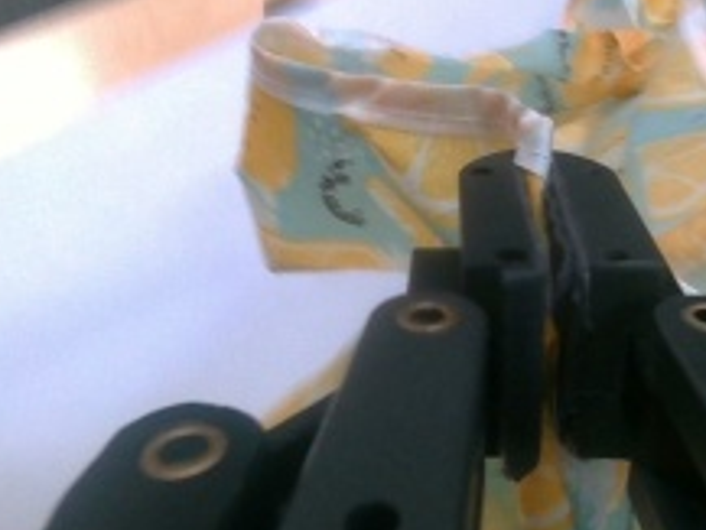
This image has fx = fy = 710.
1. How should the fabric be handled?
Grip it gently, without tearing it.
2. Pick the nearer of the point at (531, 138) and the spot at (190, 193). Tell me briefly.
Closer: the point at (531, 138)
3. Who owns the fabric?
Can't tell from the photo.
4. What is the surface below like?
It is a plain, whitish surface.
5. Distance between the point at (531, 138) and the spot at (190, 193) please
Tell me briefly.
~245 mm
